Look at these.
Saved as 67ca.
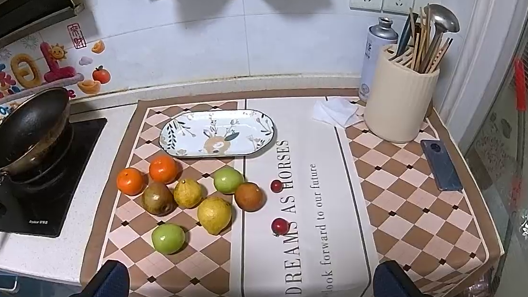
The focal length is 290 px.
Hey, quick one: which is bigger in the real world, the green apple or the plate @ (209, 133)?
The plate.
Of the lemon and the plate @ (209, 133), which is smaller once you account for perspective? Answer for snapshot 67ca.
The lemon.
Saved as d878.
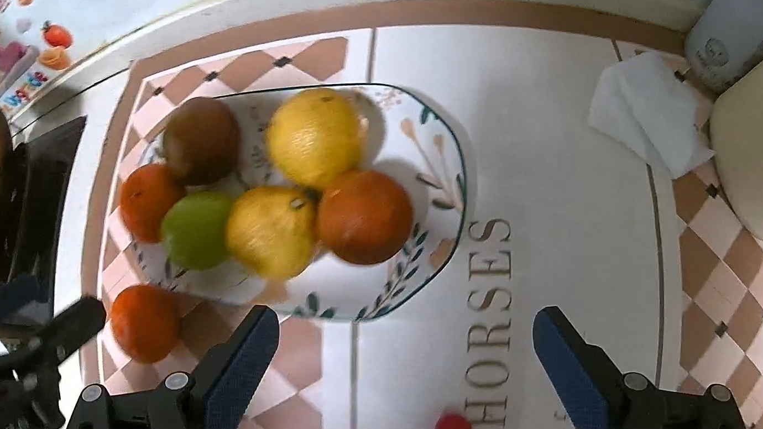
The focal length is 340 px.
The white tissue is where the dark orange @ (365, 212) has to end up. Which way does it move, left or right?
Right.
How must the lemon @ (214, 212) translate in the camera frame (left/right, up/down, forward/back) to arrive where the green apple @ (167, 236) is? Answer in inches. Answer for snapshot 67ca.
3 in to the left / 2 in down / 1 in back.
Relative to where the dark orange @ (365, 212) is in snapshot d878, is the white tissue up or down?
Up.
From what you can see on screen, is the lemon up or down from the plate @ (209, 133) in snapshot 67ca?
Down.
